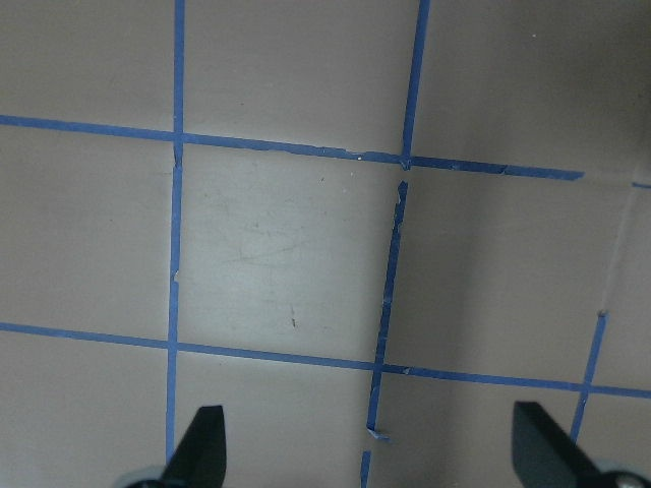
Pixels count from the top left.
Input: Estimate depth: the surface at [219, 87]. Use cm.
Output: 49
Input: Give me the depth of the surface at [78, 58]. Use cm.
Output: 48
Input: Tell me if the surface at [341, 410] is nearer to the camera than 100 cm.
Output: Yes
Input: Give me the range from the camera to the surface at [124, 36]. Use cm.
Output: 48
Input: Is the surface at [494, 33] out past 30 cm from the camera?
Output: Yes
